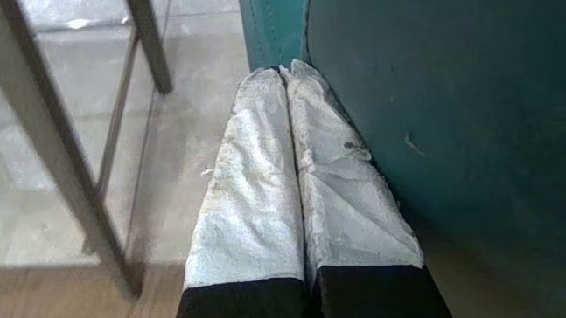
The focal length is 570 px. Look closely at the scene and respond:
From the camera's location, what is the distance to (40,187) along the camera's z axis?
973 millimetres

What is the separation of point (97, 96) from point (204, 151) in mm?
275

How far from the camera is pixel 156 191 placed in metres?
0.97

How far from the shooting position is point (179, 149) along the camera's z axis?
1026mm

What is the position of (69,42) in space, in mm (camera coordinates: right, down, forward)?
(-479, -262, 1225)

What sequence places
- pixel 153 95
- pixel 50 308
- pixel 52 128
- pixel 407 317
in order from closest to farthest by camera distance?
pixel 407 317
pixel 52 128
pixel 50 308
pixel 153 95

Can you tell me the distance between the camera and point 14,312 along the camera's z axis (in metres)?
0.83

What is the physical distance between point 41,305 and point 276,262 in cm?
86.2

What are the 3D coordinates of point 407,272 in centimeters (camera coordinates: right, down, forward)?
(1.8, 1.6, 8.5)

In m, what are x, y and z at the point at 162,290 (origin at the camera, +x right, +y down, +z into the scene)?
(-0.182, 0.197, 0.856)

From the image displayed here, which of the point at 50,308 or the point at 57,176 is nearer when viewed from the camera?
the point at 57,176

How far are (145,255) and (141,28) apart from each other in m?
0.39

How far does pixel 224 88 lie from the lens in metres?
1.12

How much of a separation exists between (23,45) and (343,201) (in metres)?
0.47

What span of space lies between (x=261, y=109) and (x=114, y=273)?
719 millimetres

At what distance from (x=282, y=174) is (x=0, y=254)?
36.39 inches

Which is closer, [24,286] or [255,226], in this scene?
[255,226]

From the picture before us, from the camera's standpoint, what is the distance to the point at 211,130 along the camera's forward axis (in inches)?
41.30

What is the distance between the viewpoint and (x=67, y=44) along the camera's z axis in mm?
1221

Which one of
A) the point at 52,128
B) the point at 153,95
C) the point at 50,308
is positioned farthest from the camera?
the point at 153,95

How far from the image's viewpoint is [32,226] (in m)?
0.92

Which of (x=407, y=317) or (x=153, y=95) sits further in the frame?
(x=153, y=95)

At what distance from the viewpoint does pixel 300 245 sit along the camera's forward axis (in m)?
0.09
